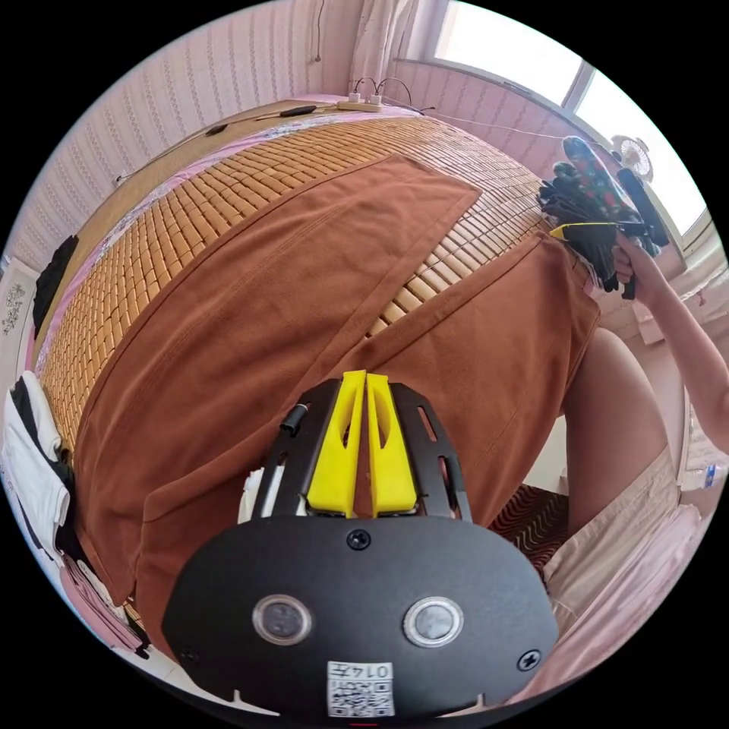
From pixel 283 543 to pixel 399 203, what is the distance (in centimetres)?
35.3

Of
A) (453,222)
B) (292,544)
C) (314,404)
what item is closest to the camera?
(292,544)

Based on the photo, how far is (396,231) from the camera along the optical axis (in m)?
0.223

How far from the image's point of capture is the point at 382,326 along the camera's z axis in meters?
0.193

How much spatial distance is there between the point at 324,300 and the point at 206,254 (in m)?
0.190

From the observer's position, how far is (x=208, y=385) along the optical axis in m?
0.168

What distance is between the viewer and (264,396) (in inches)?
6.69

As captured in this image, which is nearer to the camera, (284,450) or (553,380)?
(284,450)

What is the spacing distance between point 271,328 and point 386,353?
0.359ft

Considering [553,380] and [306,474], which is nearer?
[306,474]

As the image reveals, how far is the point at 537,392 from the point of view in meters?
0.192

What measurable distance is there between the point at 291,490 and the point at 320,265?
0.211 m

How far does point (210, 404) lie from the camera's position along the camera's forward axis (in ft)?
0.538

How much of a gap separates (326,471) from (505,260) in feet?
1.051

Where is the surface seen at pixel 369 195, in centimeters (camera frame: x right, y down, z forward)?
(0.4, -25.4, 24.6)

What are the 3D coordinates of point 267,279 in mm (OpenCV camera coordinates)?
(-106, -99, 202)

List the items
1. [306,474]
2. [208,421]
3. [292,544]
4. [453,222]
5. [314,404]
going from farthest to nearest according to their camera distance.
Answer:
[453,222]
[208,421]
[314,404]
[306,474]
[292,544]

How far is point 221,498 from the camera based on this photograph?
0.488 feet

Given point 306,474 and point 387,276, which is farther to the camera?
point 387,276

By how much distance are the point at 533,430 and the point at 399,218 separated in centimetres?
29.7

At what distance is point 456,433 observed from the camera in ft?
0.551

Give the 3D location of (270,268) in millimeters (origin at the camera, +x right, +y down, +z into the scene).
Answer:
(-106, -114, 206)

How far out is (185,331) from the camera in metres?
0.182
